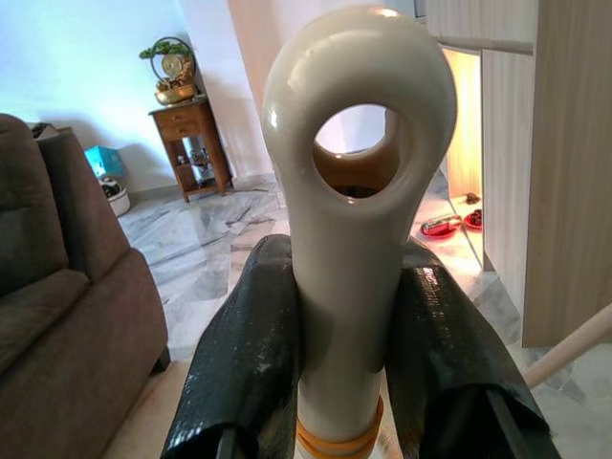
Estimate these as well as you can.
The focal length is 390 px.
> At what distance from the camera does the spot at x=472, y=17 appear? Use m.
about 1.095 m
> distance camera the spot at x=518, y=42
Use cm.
about 80.0 cm
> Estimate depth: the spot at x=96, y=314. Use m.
about 0.912 m
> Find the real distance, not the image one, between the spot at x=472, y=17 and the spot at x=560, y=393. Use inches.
about 39.8 in
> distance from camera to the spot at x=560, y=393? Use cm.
about 88.8 cm
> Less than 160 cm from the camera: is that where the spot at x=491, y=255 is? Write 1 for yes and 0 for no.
1
